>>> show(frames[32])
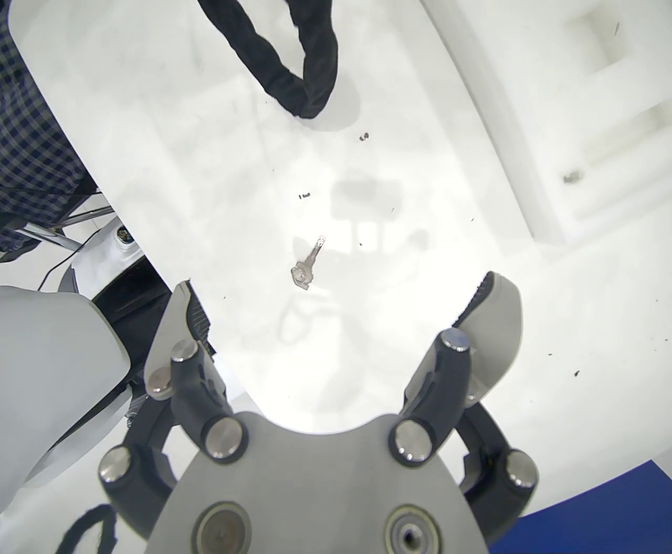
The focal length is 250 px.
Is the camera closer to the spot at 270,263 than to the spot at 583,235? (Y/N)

N

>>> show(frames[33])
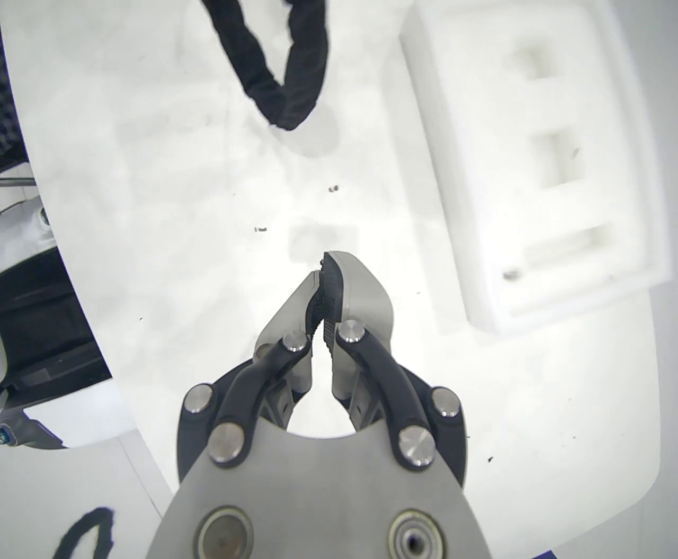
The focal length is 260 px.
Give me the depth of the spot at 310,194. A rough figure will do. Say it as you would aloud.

two hundred forty-eight millimetres

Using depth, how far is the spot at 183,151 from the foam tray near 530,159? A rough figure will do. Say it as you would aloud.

three hundred twenty-nine millimetres

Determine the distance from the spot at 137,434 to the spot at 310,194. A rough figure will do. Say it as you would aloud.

one thousand one hundred ninety-two millimetres

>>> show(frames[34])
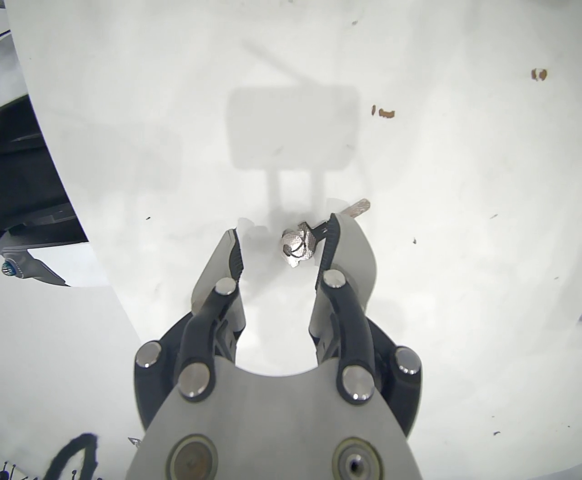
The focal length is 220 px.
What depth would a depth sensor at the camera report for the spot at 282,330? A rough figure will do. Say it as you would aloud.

one hundred seventy-four millimetres

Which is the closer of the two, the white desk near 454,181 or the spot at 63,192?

the white desk near 454,181

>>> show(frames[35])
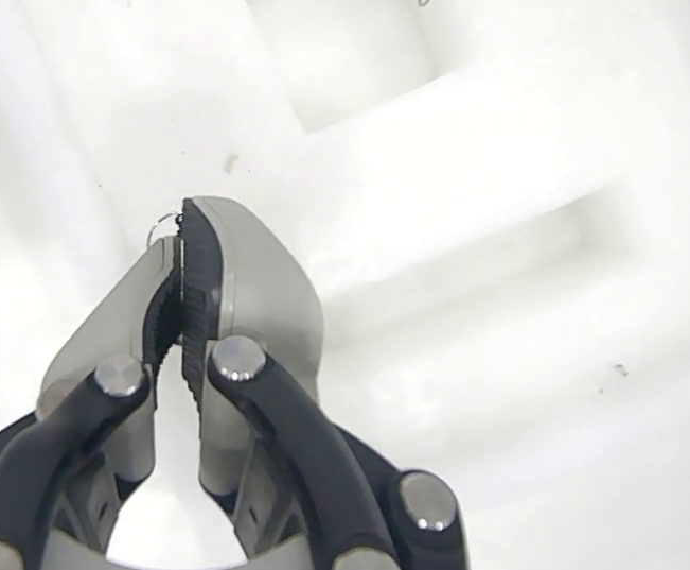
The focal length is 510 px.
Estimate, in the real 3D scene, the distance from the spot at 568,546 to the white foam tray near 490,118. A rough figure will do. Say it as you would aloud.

one hundred sixty-four millimetres

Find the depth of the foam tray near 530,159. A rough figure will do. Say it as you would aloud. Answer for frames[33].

two hundred sixteen millimetres

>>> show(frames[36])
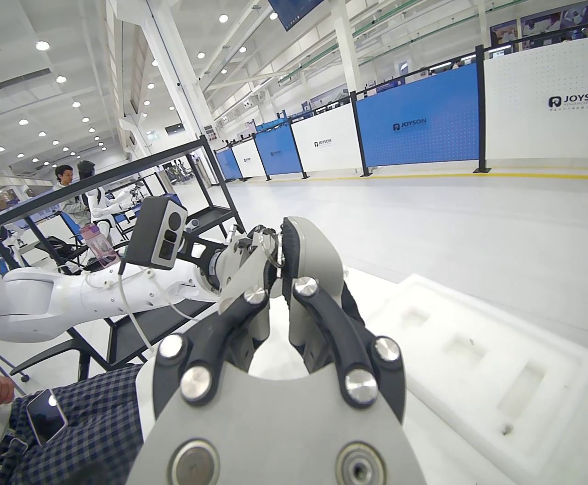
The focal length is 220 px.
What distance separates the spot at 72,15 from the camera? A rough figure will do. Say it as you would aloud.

two thousand eight hundred forty-six millimetres

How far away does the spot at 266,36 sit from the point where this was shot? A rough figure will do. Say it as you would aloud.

four thousand nine hundred sixty-nine millimetres

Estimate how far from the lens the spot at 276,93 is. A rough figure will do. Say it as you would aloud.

five thousand eight hundred eighty-eight millimetres

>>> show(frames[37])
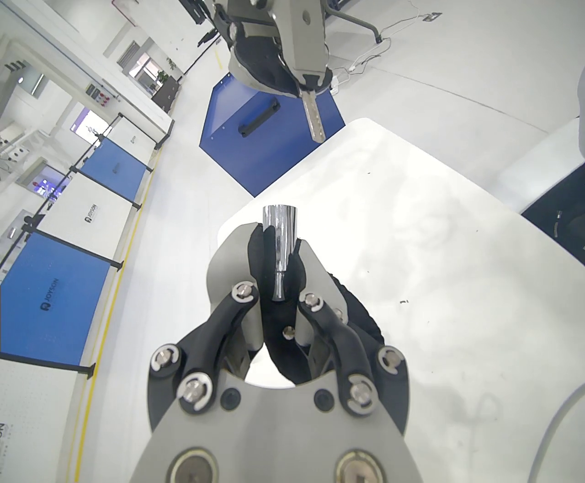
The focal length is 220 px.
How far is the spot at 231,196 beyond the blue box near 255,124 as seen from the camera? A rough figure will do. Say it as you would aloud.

one thousand five hundred twenty-eight millimetres

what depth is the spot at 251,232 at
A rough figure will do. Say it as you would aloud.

one hundred seven millimetres

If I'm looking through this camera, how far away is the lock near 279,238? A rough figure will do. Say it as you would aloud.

one hundred ten millimetres

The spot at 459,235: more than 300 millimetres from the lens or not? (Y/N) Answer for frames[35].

N

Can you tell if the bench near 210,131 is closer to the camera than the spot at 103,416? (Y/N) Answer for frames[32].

Y

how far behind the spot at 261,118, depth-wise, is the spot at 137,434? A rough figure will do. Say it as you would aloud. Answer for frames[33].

six hundred seventy-eight millimetres

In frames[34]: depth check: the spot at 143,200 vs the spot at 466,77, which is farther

the spot at 143,200

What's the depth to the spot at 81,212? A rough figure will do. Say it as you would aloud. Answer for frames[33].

two hundred fifty millimetres

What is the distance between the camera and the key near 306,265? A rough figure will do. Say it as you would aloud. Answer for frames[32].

two hundred eighty-one millimetres

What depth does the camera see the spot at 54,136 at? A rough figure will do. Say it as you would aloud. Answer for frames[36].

five thousand one hundred thirteen millimetres

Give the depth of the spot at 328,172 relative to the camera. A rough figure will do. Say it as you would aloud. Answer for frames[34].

one hundred twenty-two millimetres

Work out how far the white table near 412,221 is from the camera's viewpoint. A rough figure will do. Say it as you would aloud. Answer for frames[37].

three hundred ninety-two millimetres

